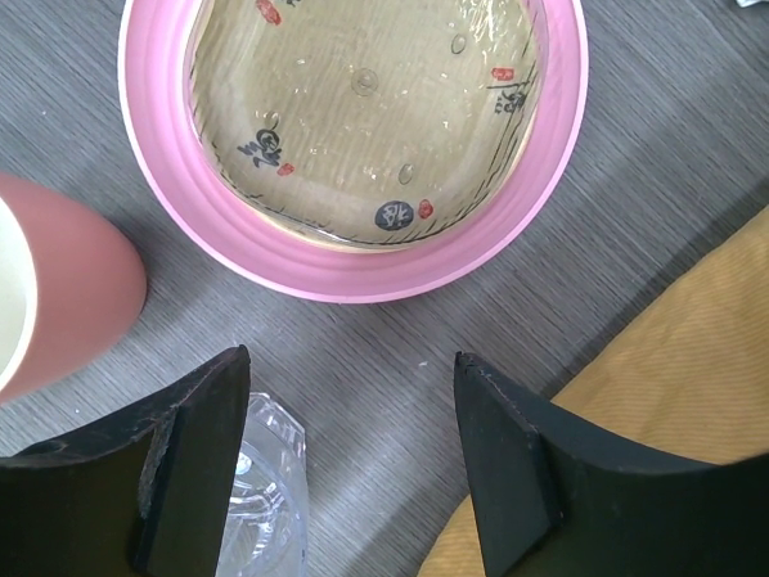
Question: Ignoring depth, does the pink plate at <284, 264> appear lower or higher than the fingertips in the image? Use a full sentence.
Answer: In the image, the pink plate at <284, 264> appears higher than the fingertips.

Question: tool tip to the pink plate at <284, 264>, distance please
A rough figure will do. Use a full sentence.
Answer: Measured at the fingertips, my distance to the pink plate at <284, 264> is 0.08 m.

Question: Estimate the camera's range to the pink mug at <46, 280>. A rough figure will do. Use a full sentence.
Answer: As far as I can tell, the pink mug at <46, 280> is 0.15 m from the camera.

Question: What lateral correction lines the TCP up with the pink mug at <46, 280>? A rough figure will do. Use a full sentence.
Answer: Lining my fingers up with the pink mug at <46, 280> takes a sideways move of 0.09 m left.

